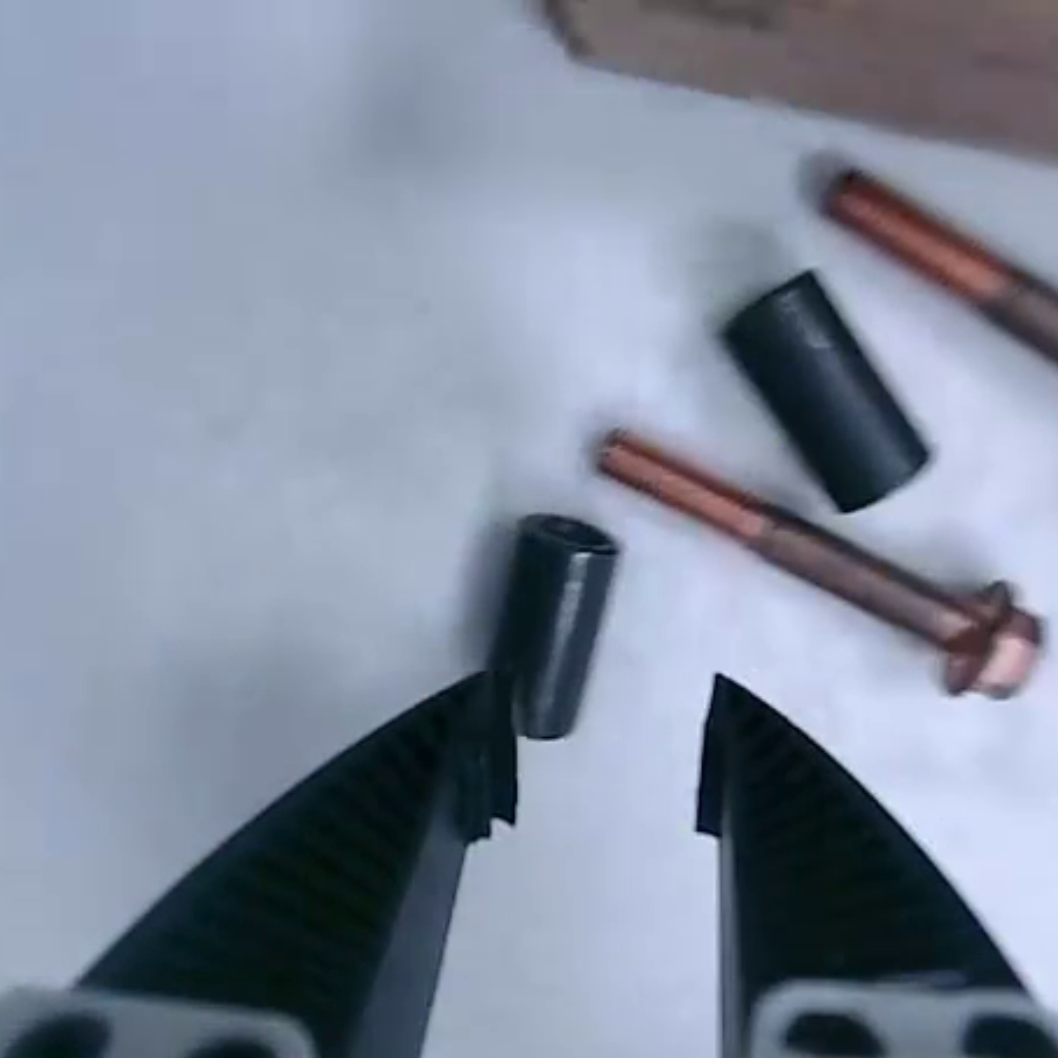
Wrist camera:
1. Horizontally in the image, is the dark cylinder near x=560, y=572 on the left or the right of the copper-coloured hex-headed bolt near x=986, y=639?
left
2. I'm curious, is the dark cylinder wider than 0.032 m? Return a boolean.
False
